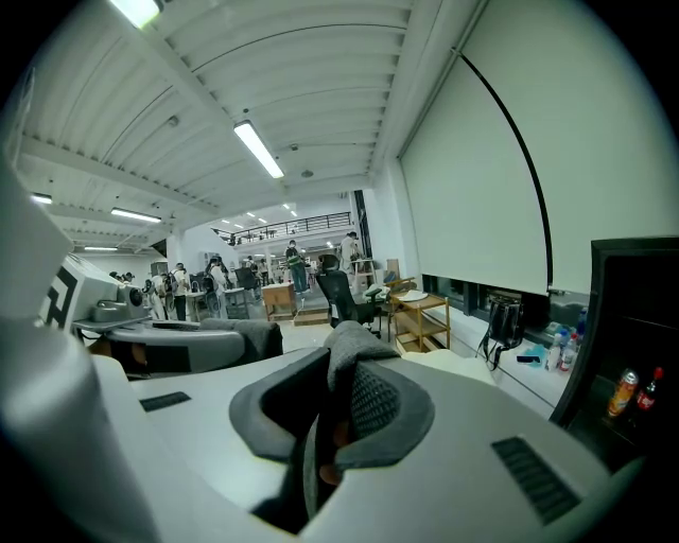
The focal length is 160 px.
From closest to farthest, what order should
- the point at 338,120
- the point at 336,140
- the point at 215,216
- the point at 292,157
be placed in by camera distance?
1. the point at 338,120
2. the point at 336,140
3. the point at 292,157
4. the point at 215,216

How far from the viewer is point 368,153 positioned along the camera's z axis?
2.411 meters

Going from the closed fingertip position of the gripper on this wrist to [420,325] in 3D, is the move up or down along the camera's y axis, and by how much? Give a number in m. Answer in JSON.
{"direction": "down", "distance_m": 0.352}

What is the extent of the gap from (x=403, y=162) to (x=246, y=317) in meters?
4.322

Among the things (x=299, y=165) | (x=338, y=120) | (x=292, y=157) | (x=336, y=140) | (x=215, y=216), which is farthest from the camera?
(x=215, y=216)

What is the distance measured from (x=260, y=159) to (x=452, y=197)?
222.5 cm

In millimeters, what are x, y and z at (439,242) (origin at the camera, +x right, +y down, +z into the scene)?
(1126, -283, 1589)

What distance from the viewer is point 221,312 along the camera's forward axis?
9.445ft

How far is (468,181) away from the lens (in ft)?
3.234

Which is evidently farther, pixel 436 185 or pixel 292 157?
pixel 292 157

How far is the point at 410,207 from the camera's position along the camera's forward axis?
2140 millimetres

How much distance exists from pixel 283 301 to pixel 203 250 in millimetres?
3574

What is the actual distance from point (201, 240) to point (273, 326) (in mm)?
5903

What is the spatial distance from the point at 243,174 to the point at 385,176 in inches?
96.59

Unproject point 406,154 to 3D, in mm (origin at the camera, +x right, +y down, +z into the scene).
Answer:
(963, -1579, 1862)

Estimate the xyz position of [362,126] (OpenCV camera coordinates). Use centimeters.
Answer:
(34.1, -193.4, 177.3)

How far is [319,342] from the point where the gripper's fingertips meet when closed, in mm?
2222

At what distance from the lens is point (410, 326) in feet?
4.221

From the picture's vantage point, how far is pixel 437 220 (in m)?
1.549

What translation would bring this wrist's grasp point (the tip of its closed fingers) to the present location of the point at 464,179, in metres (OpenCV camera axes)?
(1.049, -0.779, 0.917)

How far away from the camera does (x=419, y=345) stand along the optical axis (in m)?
1.558

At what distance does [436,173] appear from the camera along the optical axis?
1.371m

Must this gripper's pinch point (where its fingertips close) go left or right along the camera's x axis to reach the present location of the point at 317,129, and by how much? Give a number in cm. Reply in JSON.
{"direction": "left", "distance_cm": 25.4}

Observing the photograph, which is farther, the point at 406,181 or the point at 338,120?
the point at 406,181

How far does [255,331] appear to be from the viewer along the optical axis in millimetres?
127

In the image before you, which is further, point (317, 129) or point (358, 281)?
point (358, 281)

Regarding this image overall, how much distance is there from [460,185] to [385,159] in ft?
4.895
